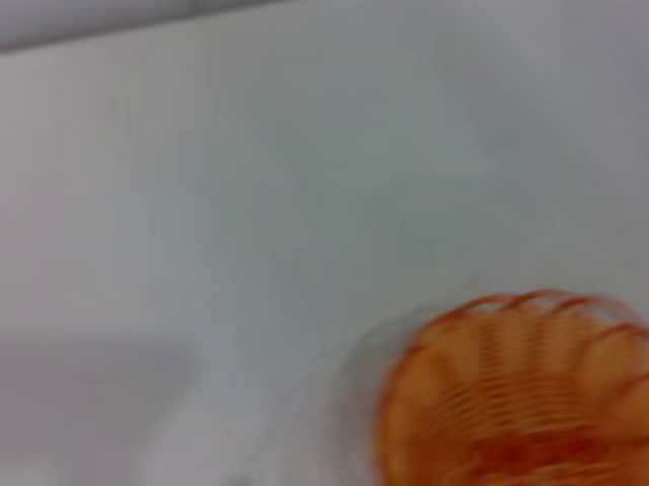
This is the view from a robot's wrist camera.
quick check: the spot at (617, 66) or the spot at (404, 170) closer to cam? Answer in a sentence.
For the spot at (617, 66) versus the spot at (404, 170), closer to the camera is the spot at (404, 170).
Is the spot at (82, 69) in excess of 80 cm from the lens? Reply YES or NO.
NO.
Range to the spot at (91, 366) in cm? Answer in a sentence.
Measured from the camera, the spot at (91, 366) is 28.0 cm away.
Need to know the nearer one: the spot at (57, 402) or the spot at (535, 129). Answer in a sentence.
Of the spot at (57, 402) and the spot at (535, 129), nearest the camera position is the spot at (57, 402).
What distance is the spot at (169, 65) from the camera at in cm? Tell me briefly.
The depth of the spot at (169, 65) is 36.6 cm.
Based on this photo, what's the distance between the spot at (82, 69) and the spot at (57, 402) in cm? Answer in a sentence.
The spot at (57, 402) lies at a distance from the spot at (82, 69) of about 18.5 cm.
